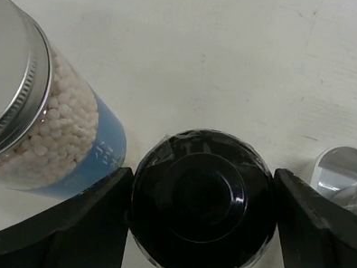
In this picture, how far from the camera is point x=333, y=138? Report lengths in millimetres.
238mm
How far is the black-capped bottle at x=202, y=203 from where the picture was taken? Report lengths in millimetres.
122mm
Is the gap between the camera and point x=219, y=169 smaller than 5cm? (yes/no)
no
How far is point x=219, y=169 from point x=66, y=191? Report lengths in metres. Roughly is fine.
0.09m
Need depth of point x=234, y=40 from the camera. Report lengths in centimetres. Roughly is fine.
27cm
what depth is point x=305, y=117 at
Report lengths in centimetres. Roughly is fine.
24cm
